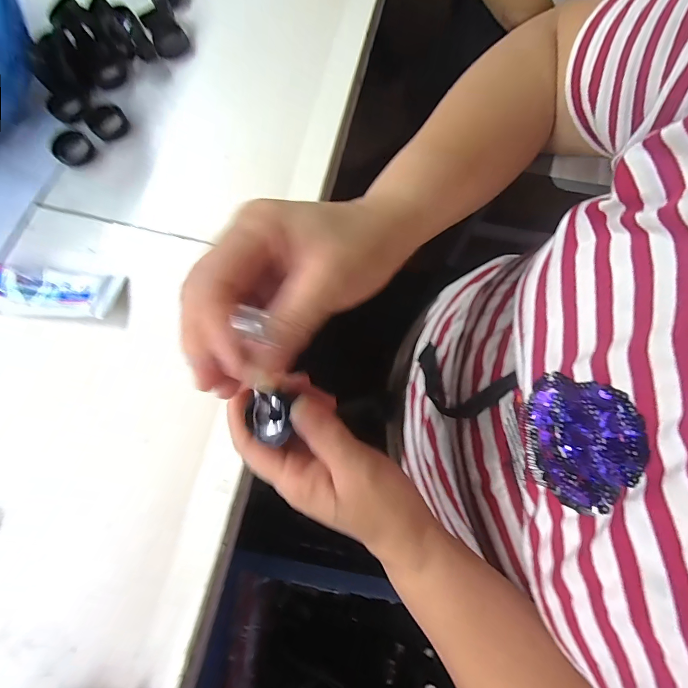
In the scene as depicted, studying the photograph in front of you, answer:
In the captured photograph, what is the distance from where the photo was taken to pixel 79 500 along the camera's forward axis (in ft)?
0.802

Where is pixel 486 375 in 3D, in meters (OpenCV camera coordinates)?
(0.106, 0.024, 0.269)

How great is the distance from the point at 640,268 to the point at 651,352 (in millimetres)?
45

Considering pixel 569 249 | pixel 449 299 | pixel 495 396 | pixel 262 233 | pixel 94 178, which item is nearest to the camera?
pixel 262 233

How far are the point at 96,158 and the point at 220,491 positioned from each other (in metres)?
0.281

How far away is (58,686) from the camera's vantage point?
0.219 meters

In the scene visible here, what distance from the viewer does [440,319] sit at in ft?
1.215

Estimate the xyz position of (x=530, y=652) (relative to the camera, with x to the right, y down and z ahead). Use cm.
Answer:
(11.0, 18.2, 21.5)

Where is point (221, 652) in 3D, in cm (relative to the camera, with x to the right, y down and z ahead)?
(-15.7, 39.4, 46.4)

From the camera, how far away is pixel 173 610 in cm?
22.7

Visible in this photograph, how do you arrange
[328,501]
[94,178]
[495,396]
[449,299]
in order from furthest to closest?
1. [449,299]
2. [94,178]
3. [495,396]
4. [328,501]

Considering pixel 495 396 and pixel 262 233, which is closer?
pixel 262 233

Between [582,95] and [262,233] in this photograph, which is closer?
[262,233]

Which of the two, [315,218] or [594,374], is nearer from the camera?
[315,218]

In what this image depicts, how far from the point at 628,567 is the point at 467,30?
0.768 metres

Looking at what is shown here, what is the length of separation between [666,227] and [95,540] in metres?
0.374

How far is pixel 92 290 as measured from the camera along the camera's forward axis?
0.860ft

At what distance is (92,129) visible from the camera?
29.2cm

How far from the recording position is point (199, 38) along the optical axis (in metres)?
0.318

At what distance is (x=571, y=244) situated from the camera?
21.7cm

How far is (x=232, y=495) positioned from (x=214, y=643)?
361 mm

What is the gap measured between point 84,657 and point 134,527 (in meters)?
0.076

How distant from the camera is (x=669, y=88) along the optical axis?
0.597 ft
